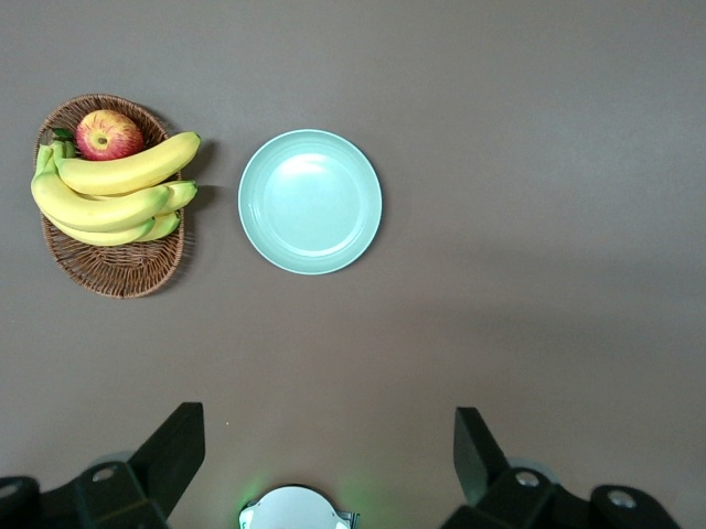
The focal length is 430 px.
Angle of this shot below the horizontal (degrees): 78 degrees
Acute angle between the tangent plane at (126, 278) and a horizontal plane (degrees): 33 degrees
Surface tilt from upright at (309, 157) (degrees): 84 degrees
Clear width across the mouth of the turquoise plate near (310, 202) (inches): 7.3 in
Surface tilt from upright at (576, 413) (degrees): 90 degrees
